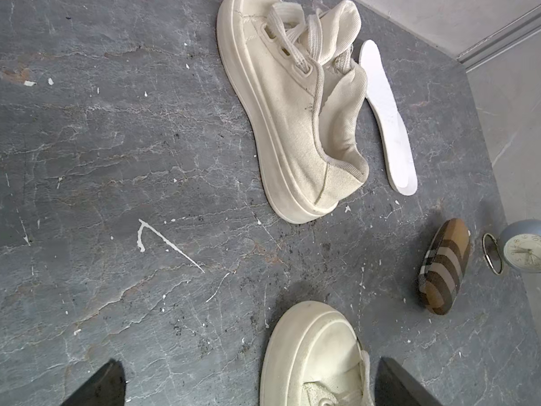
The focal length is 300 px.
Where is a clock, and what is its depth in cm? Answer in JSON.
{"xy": [530, 244], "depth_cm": 50.9}
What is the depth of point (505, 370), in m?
0.49
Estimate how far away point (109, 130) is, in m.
0.25
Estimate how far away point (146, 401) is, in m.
0.22
